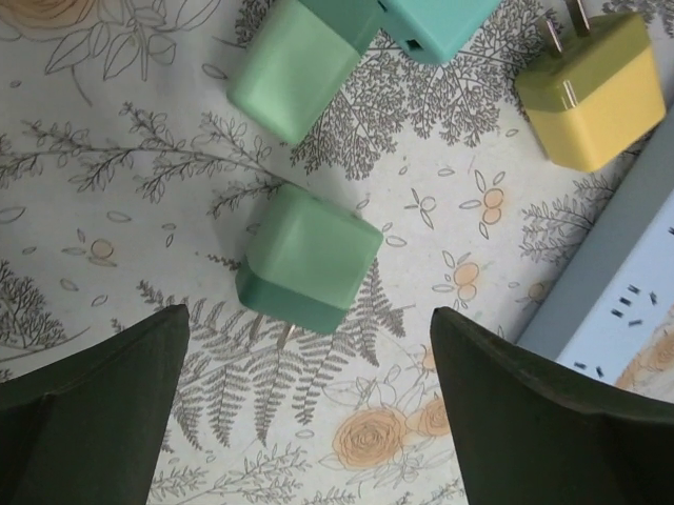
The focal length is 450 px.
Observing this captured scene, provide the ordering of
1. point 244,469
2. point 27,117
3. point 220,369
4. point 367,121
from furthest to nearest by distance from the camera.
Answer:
point 244,469 > point 220,369 > point 367,121 > point 27,117

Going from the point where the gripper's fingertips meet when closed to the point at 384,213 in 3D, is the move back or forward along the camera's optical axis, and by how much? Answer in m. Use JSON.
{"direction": "forward", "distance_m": 0.042}

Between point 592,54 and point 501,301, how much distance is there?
114mm

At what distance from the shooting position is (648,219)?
0.649 feet

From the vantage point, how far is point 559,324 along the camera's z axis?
0.711 feet

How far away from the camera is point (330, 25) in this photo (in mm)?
121

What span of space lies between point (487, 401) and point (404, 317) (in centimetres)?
11.2

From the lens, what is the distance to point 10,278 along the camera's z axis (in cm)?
15.9

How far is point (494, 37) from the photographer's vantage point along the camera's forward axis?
178mm

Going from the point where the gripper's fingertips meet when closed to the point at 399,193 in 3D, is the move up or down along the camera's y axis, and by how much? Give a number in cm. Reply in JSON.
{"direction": "up", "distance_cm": 4.5}

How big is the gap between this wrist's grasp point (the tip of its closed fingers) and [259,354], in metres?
0.06

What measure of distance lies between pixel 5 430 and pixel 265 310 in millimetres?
105

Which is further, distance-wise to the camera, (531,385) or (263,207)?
(263,207)

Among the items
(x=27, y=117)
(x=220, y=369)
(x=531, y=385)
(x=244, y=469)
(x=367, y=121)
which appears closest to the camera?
(x=531, y=385)

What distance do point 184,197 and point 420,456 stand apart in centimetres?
18.7

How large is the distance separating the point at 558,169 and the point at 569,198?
0.053 feet

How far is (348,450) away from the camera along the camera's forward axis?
9.18 inches

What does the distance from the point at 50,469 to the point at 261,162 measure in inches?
4.85

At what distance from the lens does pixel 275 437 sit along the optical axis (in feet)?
0.71

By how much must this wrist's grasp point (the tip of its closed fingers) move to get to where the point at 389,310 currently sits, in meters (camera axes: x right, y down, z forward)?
(0.032, 0.006, 0.060)

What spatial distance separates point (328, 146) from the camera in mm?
175

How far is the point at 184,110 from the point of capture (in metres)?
0.16

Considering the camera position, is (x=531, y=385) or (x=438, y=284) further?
(x=438, y=284)

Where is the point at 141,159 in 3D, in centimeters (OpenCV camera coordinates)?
(-7.0, -3.3, 15.8)

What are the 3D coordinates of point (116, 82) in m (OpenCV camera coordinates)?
(-0.074, -0.057, 0.147)

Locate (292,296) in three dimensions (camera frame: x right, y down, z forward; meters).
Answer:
(-0.016, 0.016, 0.162)

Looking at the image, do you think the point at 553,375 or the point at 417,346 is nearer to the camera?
the point at 553,375
